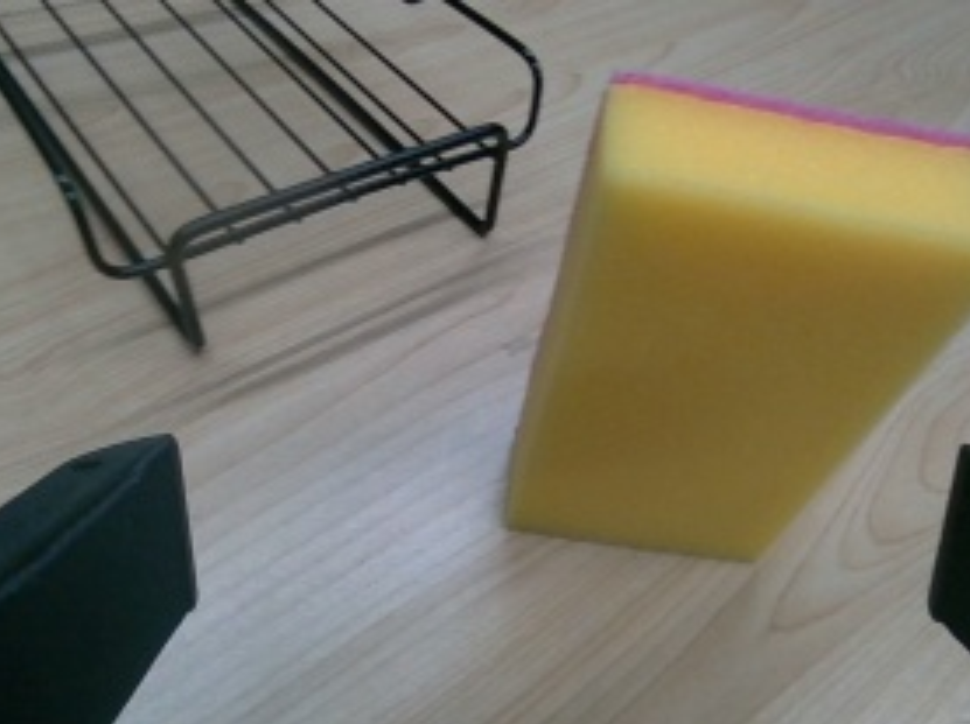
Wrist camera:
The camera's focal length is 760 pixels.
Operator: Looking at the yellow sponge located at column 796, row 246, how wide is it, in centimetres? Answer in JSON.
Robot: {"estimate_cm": 6.8}
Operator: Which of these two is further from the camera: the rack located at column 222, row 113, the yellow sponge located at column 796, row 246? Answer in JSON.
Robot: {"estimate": "rack"}
